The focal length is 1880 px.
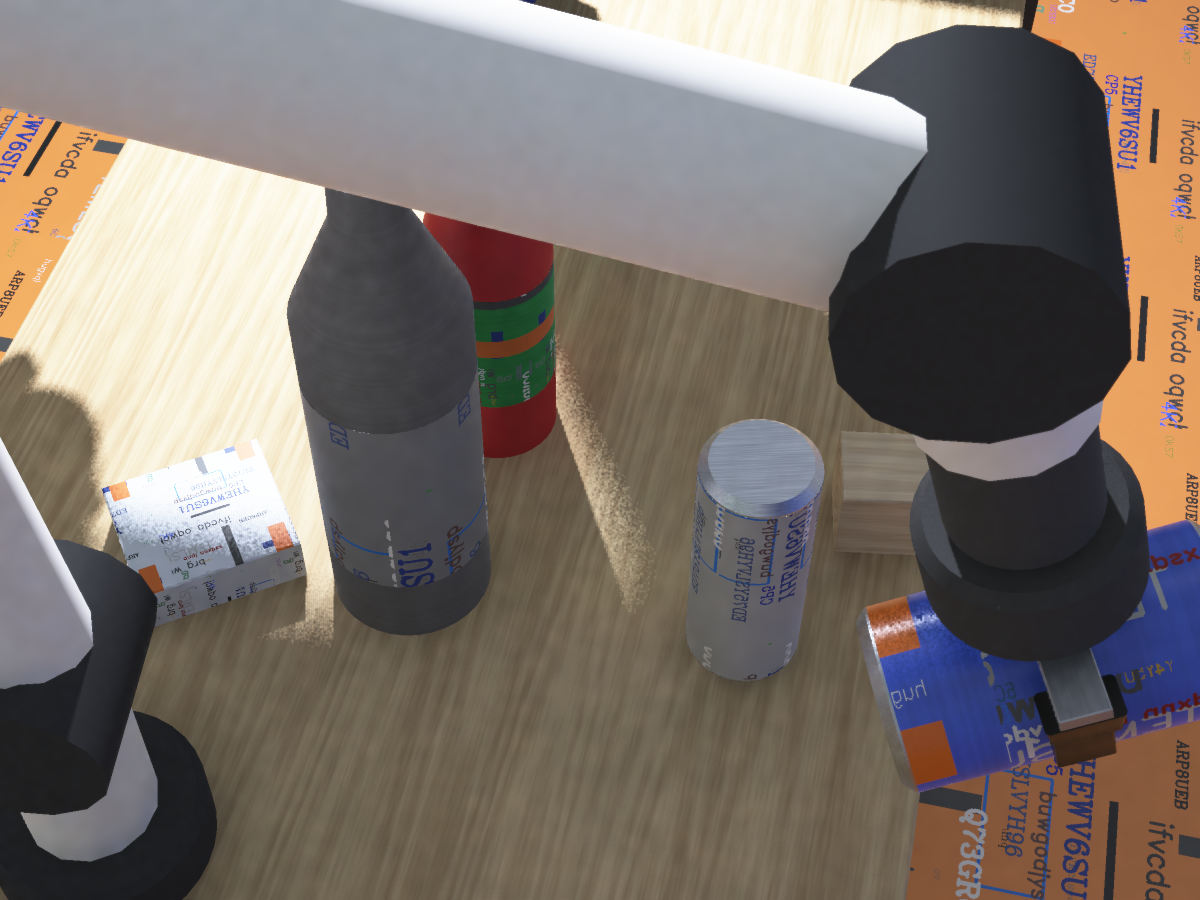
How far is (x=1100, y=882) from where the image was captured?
4.917ft

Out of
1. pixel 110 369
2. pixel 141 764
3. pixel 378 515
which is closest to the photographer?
pixel 141 764

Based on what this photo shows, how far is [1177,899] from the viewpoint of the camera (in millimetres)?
1490

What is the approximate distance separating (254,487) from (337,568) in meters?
0.068

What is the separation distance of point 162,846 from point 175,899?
0.029 meters

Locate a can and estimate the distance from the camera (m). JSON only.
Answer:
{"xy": [752, 547], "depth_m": 0.789}

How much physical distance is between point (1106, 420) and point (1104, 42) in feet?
1.873

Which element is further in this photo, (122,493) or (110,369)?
(110,369)

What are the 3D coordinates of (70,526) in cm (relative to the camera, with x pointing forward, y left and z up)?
(93.0, 26.1, -3.8)

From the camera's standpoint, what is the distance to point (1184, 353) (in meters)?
1.854

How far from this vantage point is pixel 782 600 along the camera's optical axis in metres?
0.825

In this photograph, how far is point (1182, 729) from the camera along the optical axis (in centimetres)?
158.7

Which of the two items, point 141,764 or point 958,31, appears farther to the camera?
point 141,764

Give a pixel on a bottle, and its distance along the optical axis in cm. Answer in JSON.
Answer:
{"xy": [393, 416], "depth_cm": 76.6}

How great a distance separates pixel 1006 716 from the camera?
0.618 metres

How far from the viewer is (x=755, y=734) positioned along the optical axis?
858mm

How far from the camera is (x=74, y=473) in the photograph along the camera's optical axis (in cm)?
95.1

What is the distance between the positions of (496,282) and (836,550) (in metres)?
0.215

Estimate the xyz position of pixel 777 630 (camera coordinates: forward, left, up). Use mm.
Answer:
(843, -79, -81)
